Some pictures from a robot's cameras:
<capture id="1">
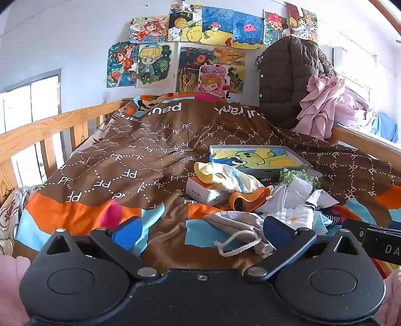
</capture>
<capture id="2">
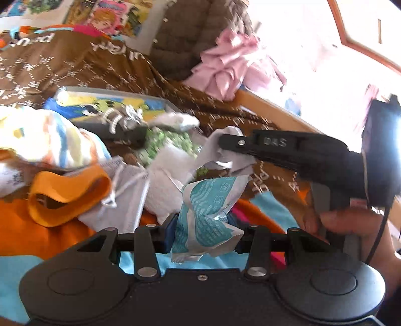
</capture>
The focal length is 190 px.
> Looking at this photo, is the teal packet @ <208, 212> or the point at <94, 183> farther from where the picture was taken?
point at <94, 183>
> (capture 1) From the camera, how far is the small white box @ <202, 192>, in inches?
16.8
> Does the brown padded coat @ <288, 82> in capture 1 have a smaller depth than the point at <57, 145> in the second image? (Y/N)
N
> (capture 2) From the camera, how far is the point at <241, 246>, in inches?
4.0
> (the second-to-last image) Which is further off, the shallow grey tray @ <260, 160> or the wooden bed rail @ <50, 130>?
shallow grey tray
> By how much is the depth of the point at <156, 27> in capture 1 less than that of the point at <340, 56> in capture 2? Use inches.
33.8
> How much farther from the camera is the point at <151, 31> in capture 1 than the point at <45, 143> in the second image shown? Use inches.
36.9
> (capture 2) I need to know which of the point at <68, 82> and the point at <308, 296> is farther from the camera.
point at <68, 82>
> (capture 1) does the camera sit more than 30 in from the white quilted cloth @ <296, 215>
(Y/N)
N
